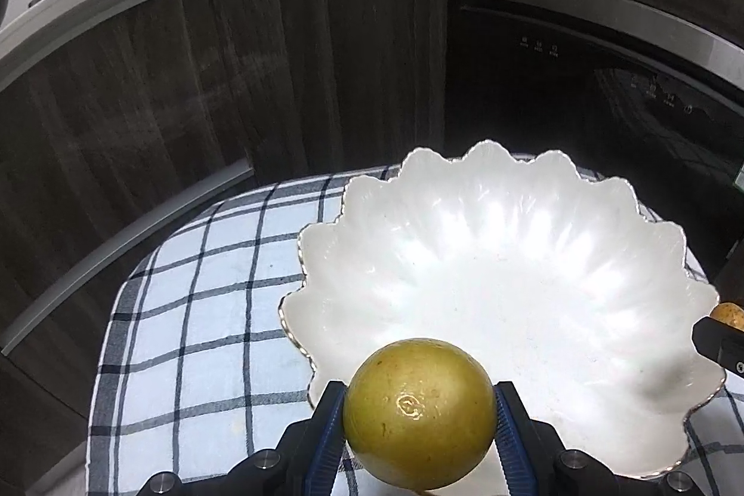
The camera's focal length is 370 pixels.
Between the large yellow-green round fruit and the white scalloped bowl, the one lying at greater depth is the white scalloped bowl.
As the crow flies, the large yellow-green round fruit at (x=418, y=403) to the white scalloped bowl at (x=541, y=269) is 23.2 cm.
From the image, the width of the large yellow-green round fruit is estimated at 4.2 cm.
